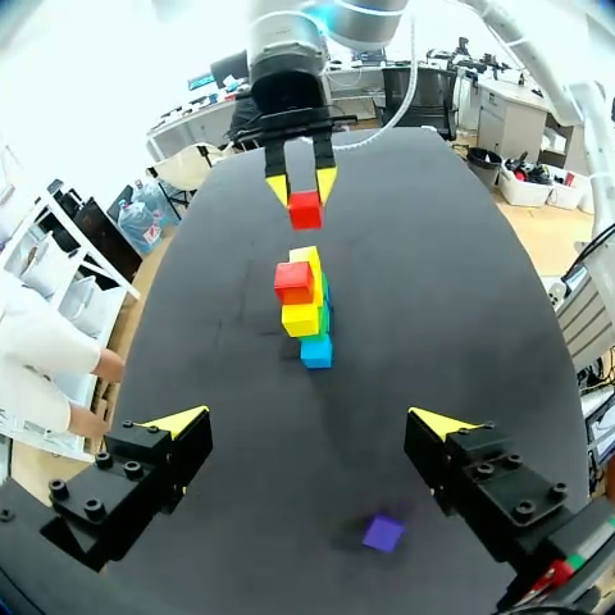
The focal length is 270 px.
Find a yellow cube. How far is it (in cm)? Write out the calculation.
Position in the image: (301, 319)
Edge pixels: (282, 322), (319, 319)
Span in the image = √((319 − 282)² + (322 − 319)²) = 37 px
Physical span ≈ 3.5 cm
Distance from the camera = focal length × physical span ÷ span in the image = 270 × 3.5 ÷ 37 = 25.5 cm
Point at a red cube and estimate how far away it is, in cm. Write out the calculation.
Position in the image: (292, 276)
Edge pixels: (294, 263), (294, 304)
Span in the image = 304 − 263 = 41 px
Physical span ≈ 3.8 cm
Distance from the camera = focal length × physical span ÷ span in the image = 270 × 3.8 ÷ 41 = 25.0 cm
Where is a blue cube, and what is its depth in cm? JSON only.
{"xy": [315, 349], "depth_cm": 29.3}
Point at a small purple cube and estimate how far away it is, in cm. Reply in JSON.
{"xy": [385, 532], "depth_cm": 17.8}
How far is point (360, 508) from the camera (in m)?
0.219
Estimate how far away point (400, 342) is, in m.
0.307
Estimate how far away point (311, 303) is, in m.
0.253
